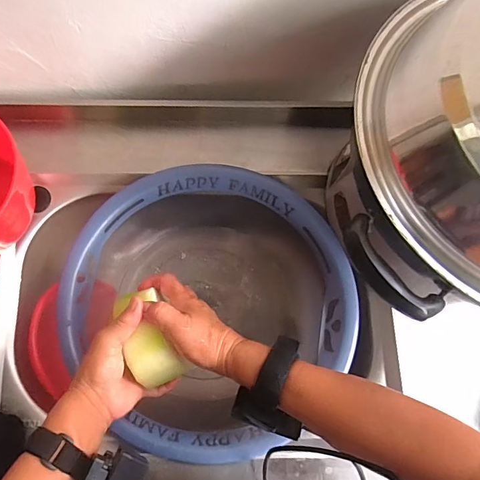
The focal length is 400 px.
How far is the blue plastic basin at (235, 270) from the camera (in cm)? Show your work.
Opposite edges: (56, 313), (359, 313)
Physical size: about 41.0 cm
Size in pixels = 359 - 56 = 303 px
Distance = focal length * physical size / size in pixels = 400 * 41.0 / 303 = 54.1 cm
